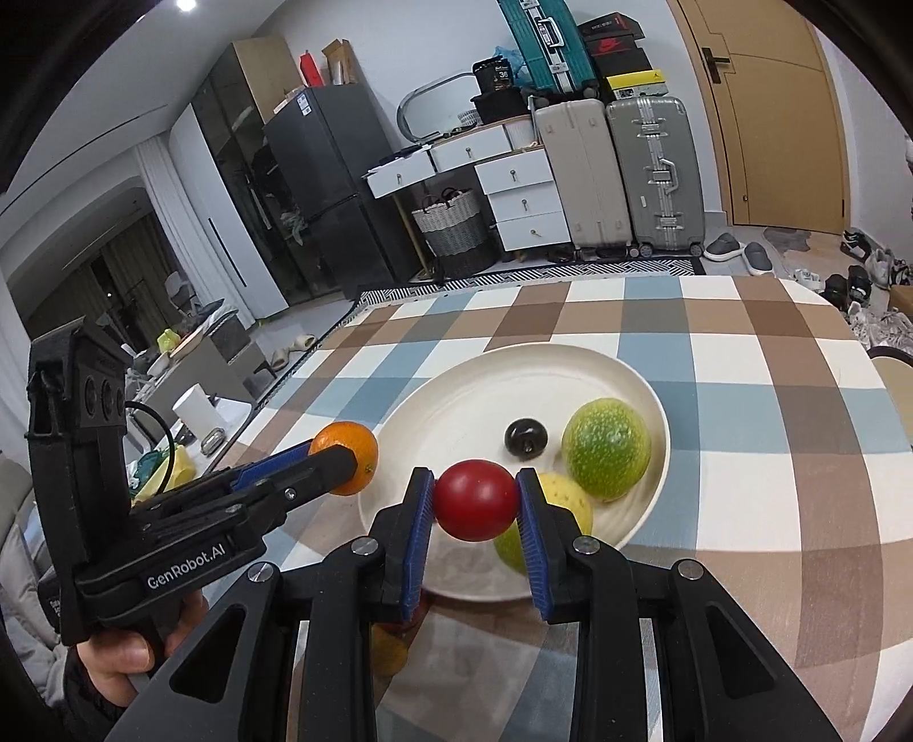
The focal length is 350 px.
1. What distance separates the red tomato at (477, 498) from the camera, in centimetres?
11.3 centimetres
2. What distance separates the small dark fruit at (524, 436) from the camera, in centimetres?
23.0 centimetres
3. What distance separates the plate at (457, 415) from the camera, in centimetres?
29.7 centimetres
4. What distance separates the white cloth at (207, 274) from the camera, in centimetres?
281.6 centimetres
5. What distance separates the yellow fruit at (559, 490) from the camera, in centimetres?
15.9 centimetres
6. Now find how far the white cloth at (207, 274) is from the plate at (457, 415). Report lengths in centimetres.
403.6 centimetres
